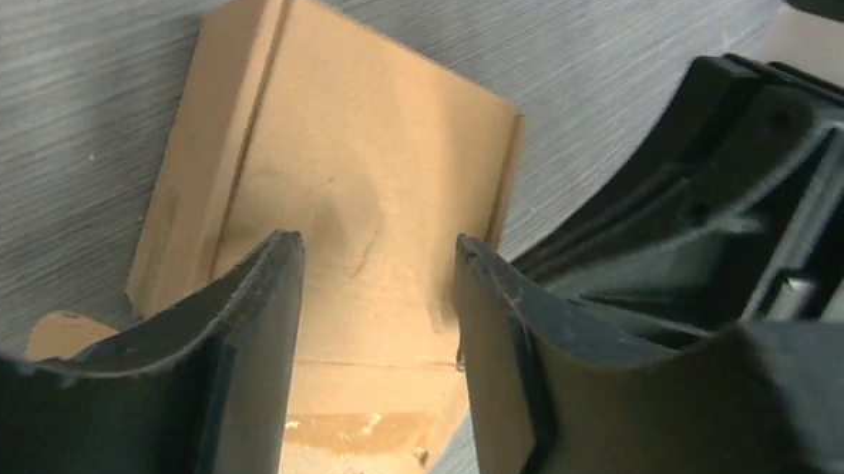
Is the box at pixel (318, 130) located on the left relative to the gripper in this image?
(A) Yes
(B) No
(A) Yes
